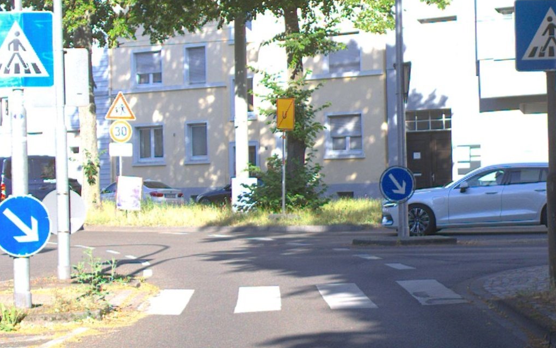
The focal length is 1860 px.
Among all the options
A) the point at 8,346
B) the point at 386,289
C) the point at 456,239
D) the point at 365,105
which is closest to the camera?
the point at 8,346

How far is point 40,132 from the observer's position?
79185 mm

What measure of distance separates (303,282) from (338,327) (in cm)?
634

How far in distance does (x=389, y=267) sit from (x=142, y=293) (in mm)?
5066

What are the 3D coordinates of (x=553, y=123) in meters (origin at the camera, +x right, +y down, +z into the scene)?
(9.05, -1.62, 61.22)

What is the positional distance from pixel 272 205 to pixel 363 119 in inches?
878

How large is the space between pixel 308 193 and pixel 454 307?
86.3 feet

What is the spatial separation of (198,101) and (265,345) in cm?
5718

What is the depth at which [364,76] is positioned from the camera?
66.6 meters

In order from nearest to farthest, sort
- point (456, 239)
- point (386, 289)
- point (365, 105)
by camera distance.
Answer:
point (386, 289), point (456, 239), point (365, 105)

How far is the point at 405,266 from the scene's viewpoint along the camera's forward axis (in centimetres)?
2635

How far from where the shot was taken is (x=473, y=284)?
22.3 metres

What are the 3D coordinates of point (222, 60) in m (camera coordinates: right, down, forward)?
(-2.12, -4.32, 71.71)

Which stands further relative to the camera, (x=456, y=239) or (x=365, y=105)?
(x=365, y=105)

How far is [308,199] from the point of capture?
45577 mm

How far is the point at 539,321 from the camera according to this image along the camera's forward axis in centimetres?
1667

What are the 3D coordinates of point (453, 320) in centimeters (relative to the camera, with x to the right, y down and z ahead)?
(168, 139, 1782)

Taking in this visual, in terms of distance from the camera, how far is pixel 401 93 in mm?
65516

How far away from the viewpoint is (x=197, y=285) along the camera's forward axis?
23.6m

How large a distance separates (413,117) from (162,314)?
4663cm

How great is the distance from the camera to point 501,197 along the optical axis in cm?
3740

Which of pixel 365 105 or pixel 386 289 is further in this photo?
pixel 365 105
